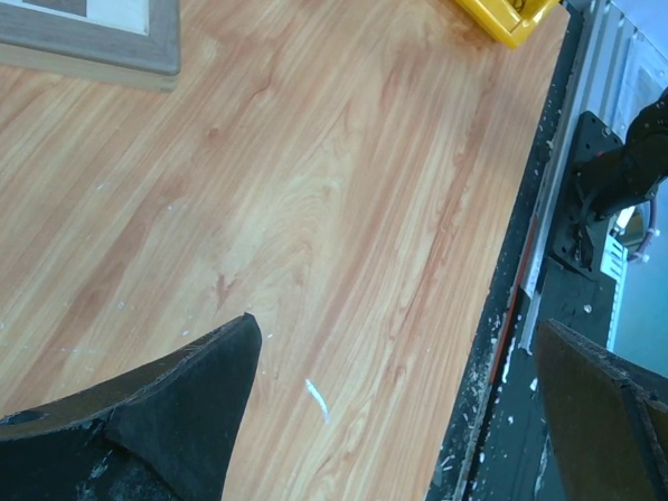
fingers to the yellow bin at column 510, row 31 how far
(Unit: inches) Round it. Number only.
17

